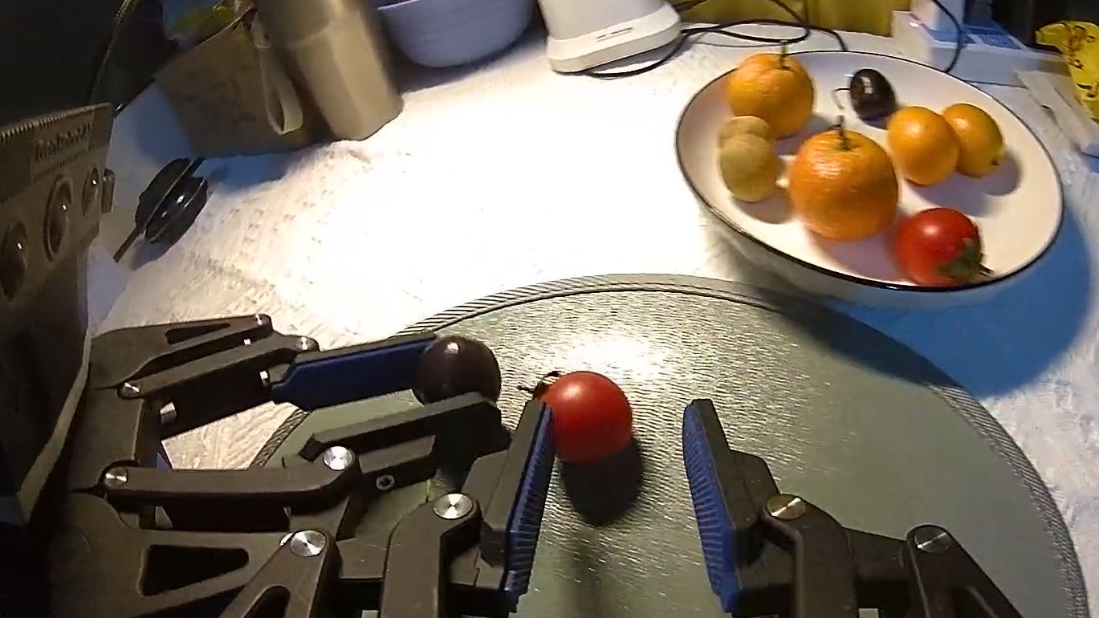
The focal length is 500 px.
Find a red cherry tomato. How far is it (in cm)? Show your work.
Position in the image: (587, 416)
Edges: (568, 371), (607, 458)
Size in pixels = √((607 - 568)² + (458 - 371)²) = 95 px
True size ≈ 2.7 cm
Depth = focal length × true size / size in pixels = 500 × 2.7 / 95 = 14.2 cm
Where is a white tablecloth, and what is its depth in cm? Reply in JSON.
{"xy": [465, 209], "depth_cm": 24.6}
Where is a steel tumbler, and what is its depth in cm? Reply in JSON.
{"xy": [328, 41], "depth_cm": 26.9}
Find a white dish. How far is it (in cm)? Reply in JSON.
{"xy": [1035, 177], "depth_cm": 16.1}
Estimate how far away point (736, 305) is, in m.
0.174
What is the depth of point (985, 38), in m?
0.242
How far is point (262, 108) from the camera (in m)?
0.310
